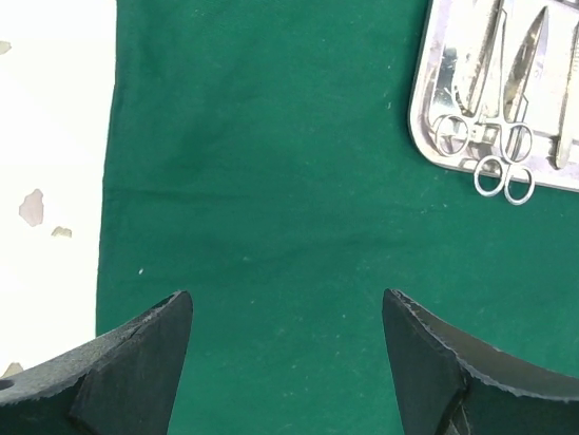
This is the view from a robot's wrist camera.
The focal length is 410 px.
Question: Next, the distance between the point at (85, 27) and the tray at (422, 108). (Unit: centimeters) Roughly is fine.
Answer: 20cm

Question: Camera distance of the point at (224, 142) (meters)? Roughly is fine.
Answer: 0.24m

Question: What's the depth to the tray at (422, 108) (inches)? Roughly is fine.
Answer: 11in

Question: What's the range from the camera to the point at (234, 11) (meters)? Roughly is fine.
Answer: 0.23m

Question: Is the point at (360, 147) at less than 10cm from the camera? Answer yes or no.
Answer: No

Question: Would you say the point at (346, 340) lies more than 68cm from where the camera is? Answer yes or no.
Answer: No

